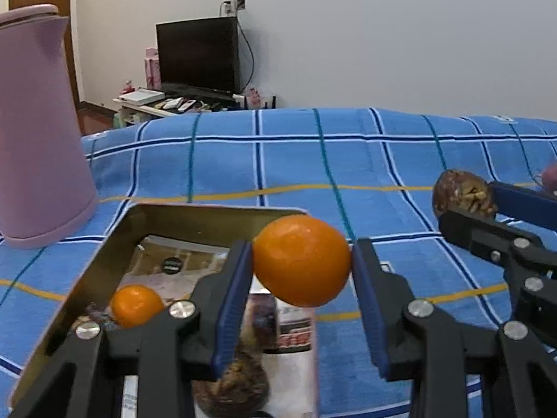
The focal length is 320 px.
How wide does the hand have to open to take the orange at (301,256)?

0.04 m

What's the depth of the orange at (301,256) in this frame?

0.11 m

Give the depth of the tall lilac jug relative to the camera.

0.25 m

